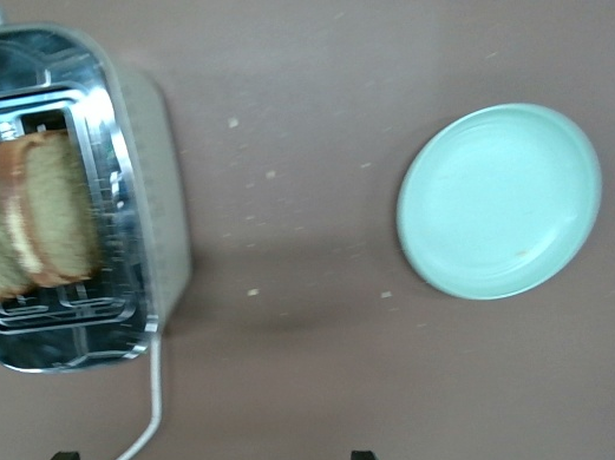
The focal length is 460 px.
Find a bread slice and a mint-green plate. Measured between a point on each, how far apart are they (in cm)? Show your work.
Bread slice: at (41, 179), depth ≈ 29.5 cm
Mint-green plate: at (499, 195), depth ≈ 47.7 cm
Offset in the image plane ≈ 40.0 cm
Depth offset = 47.7 − 29.5 = 18.2 cm
Total distance = √(offset in the image plane² + depth offset²) = √(40.0² + 18.2²) = 43.9 cm
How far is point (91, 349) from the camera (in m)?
0.356
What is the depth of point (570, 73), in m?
0.448
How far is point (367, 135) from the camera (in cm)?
47.1
